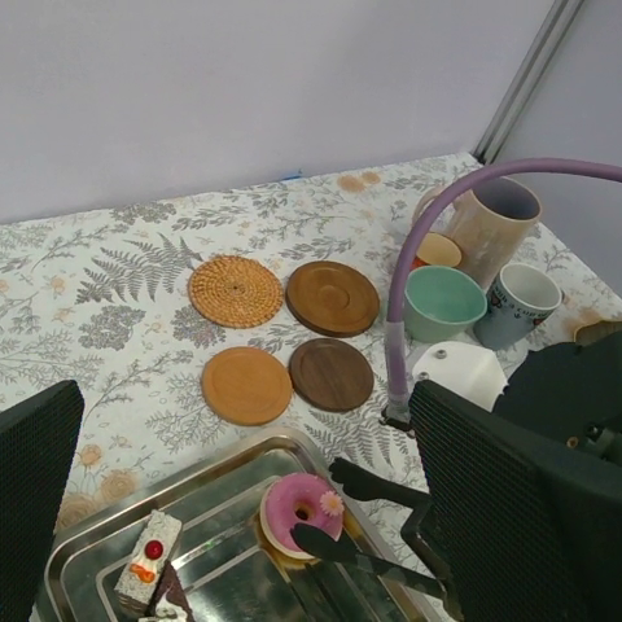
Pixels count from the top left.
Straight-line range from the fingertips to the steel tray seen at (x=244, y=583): 347 millimetres.
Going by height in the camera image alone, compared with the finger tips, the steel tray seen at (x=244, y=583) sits lower.
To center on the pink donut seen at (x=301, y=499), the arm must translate right.
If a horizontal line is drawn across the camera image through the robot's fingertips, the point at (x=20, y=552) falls below it.
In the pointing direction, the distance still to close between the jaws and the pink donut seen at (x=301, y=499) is 98 millimetres.
